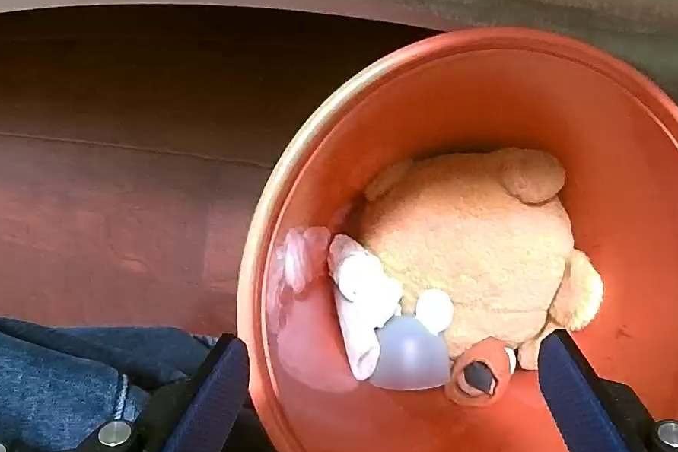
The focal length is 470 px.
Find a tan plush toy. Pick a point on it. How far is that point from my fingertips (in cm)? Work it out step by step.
Where the fingertips would meet: pixel (394, 346), depth ≈ 13.1 cm
Tan plush toy: pixel (479, 227), depth ≈ 31.5 cm
Ahead = object depth − fingertip depth = 31.5 − 13.1 = 18.4 cm
Right of the fingertips ≈ 5.7 cm
Down from the fingertips ≈ -3.2 cm
Total distance = √(ahead² + right² + down²) = √(18.4² + 5.7² + (-3.2)²) = 19.5 cm
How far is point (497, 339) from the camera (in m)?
0.330
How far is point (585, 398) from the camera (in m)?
0.087
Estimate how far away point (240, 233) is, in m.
0.426
